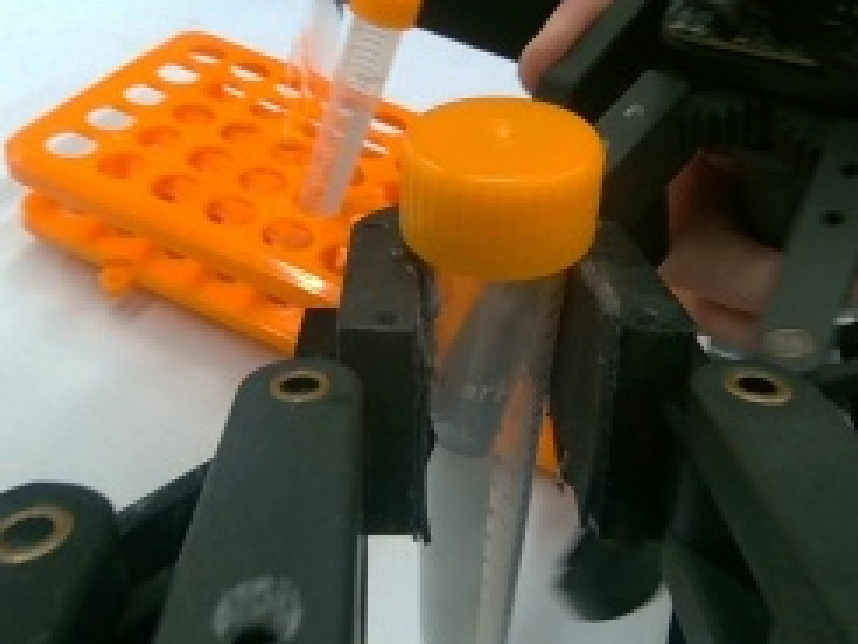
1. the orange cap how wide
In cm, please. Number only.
2.3
